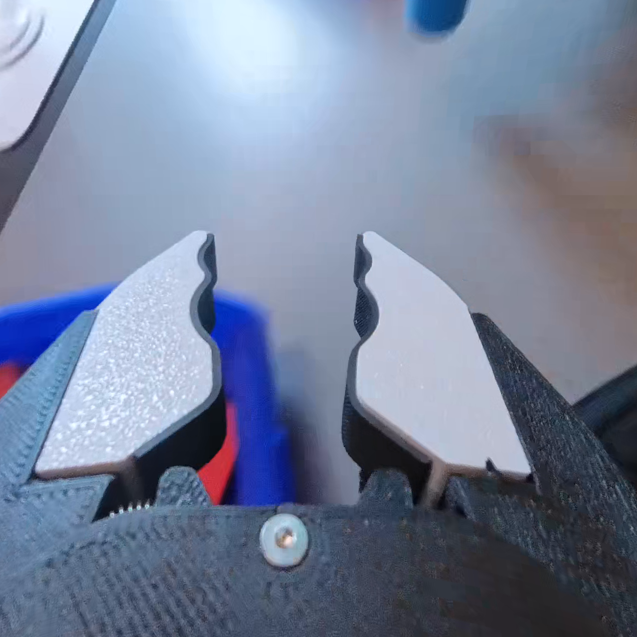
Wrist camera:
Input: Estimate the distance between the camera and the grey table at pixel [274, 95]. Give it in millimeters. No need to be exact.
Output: 267 mm.
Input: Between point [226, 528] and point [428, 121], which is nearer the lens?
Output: Point [226, 528] is nearer the lens.
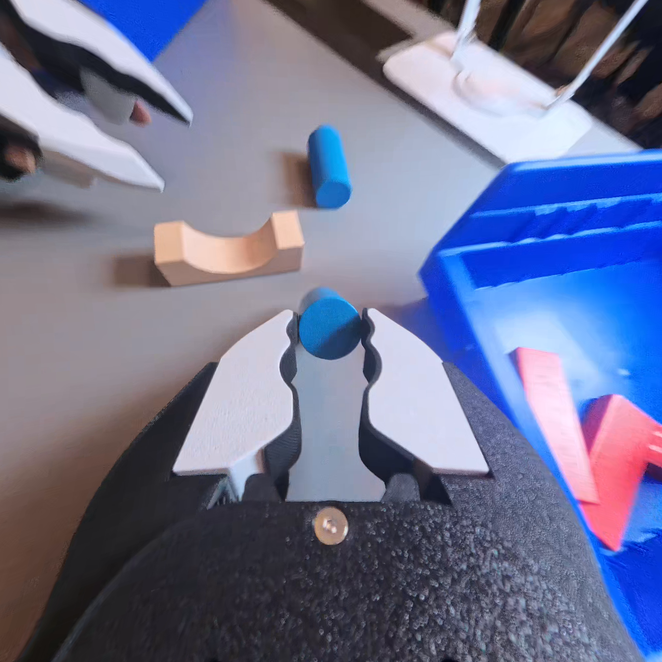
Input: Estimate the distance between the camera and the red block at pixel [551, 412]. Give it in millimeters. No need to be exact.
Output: 170 mm.
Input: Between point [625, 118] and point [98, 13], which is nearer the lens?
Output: Point [98, 13] is nearer the lens.
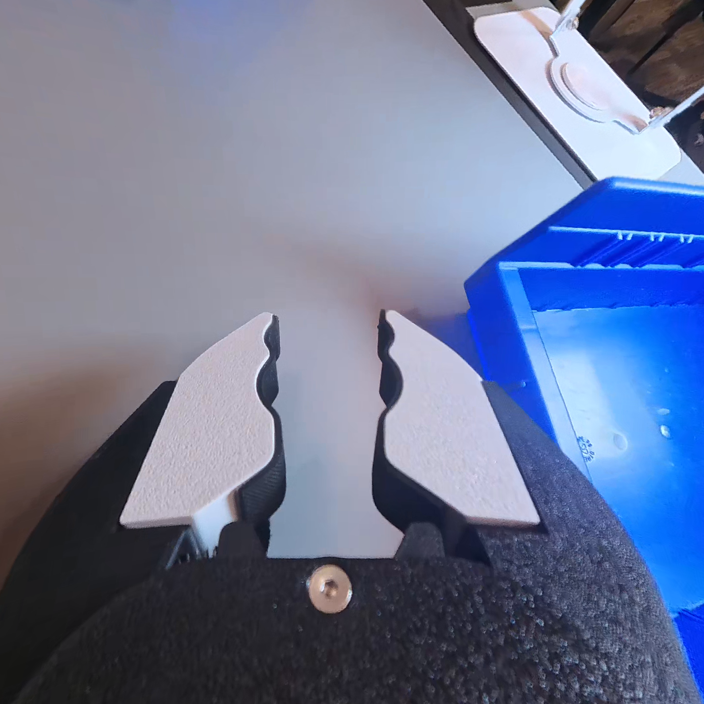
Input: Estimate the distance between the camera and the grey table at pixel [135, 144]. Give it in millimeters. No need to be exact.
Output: 190 mm.
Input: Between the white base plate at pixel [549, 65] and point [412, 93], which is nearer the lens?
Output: Point [412, 93] is nearer the lens.
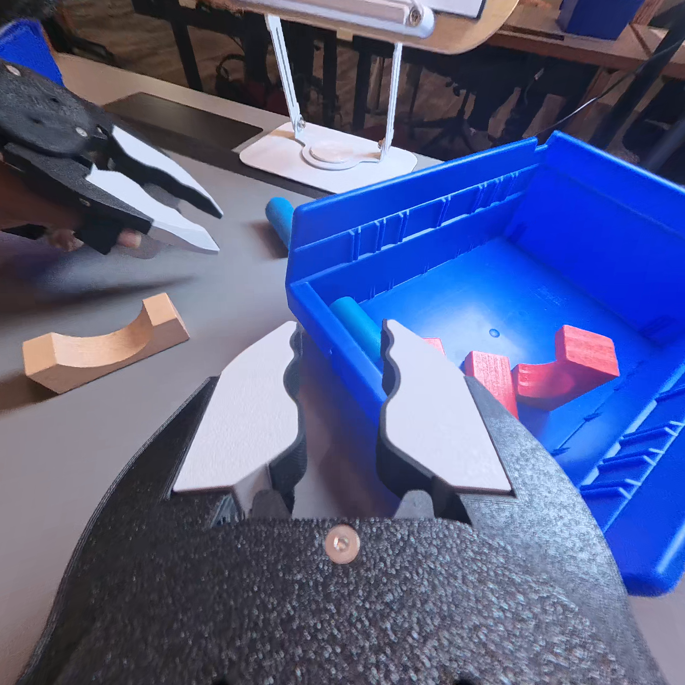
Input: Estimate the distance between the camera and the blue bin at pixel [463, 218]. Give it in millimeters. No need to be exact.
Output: 271 mm.
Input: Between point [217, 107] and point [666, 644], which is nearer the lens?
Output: Point [666, 644] is nearer the lens.
